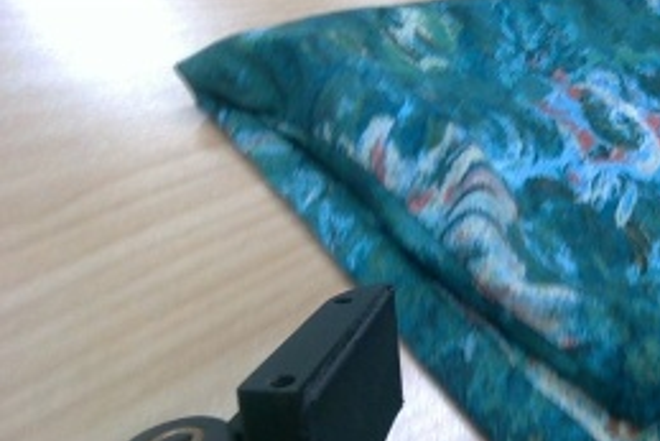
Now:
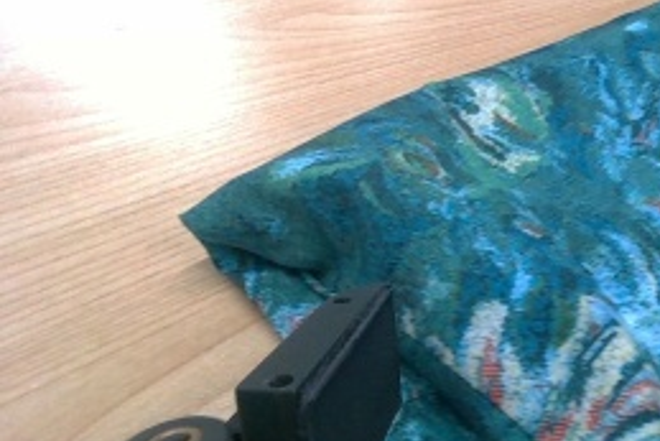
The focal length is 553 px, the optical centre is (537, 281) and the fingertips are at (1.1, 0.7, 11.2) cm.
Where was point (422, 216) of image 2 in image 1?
[342, 64]
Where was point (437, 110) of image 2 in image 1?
[369, 21]
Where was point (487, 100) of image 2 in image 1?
[410, 21]
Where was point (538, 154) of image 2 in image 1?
[447, 61]
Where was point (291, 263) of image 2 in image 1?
[252, 105]
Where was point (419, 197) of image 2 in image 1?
[341, 55]
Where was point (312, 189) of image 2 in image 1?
[267, 48]
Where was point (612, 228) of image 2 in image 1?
[497, 111]
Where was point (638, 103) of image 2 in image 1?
[533, 38]
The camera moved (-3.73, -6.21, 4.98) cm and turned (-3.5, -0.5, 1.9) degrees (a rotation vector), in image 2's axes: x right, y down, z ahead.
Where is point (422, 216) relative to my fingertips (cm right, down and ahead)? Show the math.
Match in image 1: (342, 64)
Lens distortion: small
Corrected for the turn = (342, 64) rotated by (3.5, 0.5, -1.9) degrees = (335, 32)
Parallax in y = 32 - 216 = -184 px
Pixels from centre = 32 - 281 = -249 px
Depth = (focal length * move down - pixels from centre * move ahead) / parallax = (553 * (-6.21) - (-249) * 4.98) / (-184) = (-3434.13 - (-1240.02)) / (-184) = -2194.11 / (-184) = 11.9 cm
Right of the camera = (x - centre x) * depth / focal length = (422 - 537) * 11.9 / 553 = -2.5 cm
Down from the camera = (y - centre y) * depth / focal length = (216 - 281) * 11.9 / 553 = -1.4 cm
Offset = (right, down, depth) - fingertips = (-2.5, -1.4, 11.9) - (1.1, 0.7, 11.2) = (-3.6, -2.1, 0.7) cm
Between the fingers? maybe
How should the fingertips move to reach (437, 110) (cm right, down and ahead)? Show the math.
Match in image 1: (369, 21)
Lens distortion: small
Corrected for the turn = (369, 21) rotated by (3.5, 0.5, -1.9) degrees = (360, -15)
Parallax in y = -15 - 110 = -125 px
Pixels from centre = -15 - 281 = -296 px
Depth = (focal length * move down - pixels from centre * move ahead) / parallax = (553 * (-6.21) - (-296) * 4.98) / (-125) = (-3434.13 - (-1474.08)) / (-125) = -1960.05 / (-125) = 15.7 cm
Right of the camera = (x - centre x) * depth / focal length = (437 - 537) * 15.7 / 553 = -2.8 cm
Down from the camera = (y - centre y) * depth / focal length = (110 - 281) * 15.7 / 553 = -4.9 cm
Offset = (right, down, depth) - fingertips = (-2.8, -4.9, 15.7) - (1.1, 0.7, 11.2) = (-3.9, -5.6, 4.5) cm
Between the fingers? no
